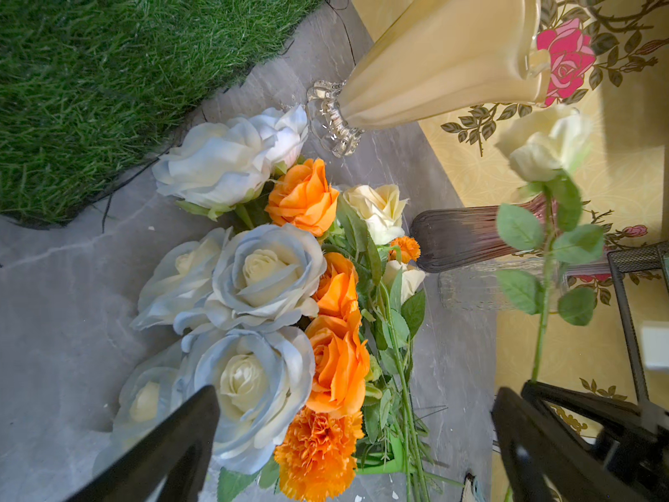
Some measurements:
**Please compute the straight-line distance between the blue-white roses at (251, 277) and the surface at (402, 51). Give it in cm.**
About 22.6 cm, straight-line.

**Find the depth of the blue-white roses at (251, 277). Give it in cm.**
Looks like 17.9 cm.

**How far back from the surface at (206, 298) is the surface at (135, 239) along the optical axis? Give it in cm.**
Around 2.9 cm, I think.

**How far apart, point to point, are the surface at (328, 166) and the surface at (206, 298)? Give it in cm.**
Roughly 23.3 cm in a straight line.

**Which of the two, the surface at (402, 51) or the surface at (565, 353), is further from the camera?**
The farther one is the surface at (565, 353).

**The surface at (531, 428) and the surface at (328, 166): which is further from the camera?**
the surface at (328, 166)

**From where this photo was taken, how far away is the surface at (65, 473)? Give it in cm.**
Approximately 16.9 cm.

